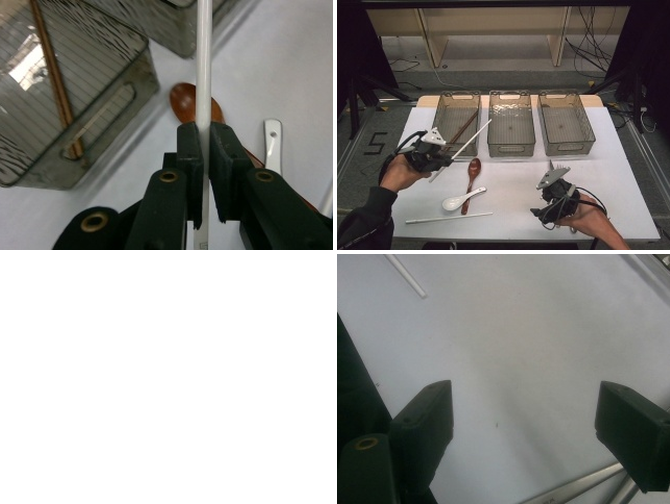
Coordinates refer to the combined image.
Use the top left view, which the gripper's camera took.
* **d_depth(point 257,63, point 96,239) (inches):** 8
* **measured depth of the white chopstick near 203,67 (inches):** 4
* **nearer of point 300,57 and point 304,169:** point 304,169
